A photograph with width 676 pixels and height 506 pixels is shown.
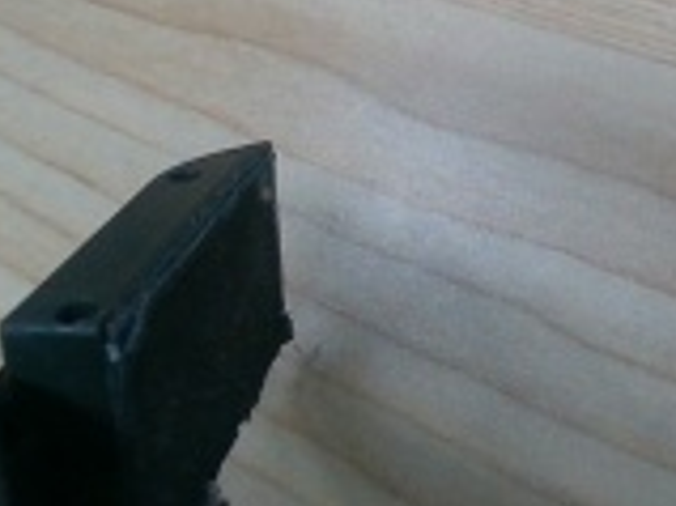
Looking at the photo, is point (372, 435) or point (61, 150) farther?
point (61, 150)

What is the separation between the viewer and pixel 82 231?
0.423 ft

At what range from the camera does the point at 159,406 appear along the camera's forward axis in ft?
0.235

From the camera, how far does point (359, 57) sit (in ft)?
0.428

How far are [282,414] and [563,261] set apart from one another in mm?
37

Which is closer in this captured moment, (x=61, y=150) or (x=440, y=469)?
(x=440, y=469)

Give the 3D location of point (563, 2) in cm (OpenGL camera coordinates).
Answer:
(3.2, 3.6, -12.6)

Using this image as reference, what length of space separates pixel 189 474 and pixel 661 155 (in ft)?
0.228

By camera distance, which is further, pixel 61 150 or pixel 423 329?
pixel 61 150

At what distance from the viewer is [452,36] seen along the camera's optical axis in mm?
128

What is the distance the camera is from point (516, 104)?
0.397 feet

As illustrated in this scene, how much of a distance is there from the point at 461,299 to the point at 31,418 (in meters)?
0.055

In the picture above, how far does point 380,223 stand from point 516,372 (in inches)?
1.03

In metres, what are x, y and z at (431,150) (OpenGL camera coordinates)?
(0.012, 0.013, -0.121)

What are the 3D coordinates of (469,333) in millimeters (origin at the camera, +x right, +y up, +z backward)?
(16, -9, -109)

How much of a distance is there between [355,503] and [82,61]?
0.077 m

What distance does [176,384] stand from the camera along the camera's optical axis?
74 millimetres

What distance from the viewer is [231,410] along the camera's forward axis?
0.085 m

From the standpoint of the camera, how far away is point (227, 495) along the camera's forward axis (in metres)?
0.109

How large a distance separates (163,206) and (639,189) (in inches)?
2.35

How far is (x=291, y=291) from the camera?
118mm
